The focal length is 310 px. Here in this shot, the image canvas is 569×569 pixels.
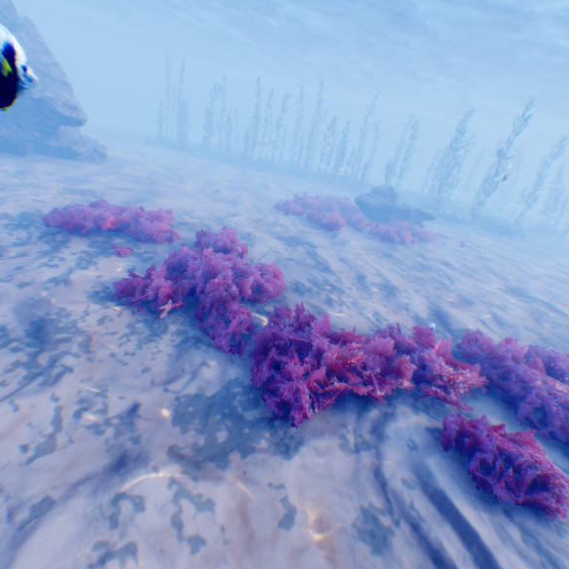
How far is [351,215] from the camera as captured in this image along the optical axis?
14848 millimetres

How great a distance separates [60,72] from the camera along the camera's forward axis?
16.5m

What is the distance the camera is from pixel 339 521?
296 centimetres

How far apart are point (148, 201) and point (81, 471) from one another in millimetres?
10230

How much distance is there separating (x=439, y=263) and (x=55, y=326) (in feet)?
38.4

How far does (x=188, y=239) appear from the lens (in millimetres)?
8712

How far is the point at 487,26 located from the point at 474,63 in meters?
8.22

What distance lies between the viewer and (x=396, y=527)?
9.89 feet

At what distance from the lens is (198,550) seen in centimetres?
257

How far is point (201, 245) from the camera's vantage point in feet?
25.9

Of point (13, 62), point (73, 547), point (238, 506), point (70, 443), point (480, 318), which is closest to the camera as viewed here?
point (13, 62)

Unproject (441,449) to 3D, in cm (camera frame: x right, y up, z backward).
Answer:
(194, -203, -393)

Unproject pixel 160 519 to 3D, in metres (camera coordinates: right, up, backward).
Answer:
(-1.03, -1.95, -2.70)

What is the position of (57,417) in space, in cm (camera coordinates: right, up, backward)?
(-234, -137, -333)

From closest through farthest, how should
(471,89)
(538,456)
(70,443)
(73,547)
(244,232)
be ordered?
(73,547)
(70,443)
(538,456)
(244,232)
(471,89)

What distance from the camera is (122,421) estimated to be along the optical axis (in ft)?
11.2

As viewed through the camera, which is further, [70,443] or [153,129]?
[153,129]

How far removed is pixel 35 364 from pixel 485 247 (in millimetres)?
18664

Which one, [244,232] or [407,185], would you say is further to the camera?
[407,185]

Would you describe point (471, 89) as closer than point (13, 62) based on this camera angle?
No

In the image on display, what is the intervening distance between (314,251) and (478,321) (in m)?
4.85

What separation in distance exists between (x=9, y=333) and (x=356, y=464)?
4.71m

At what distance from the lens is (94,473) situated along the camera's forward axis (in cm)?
292
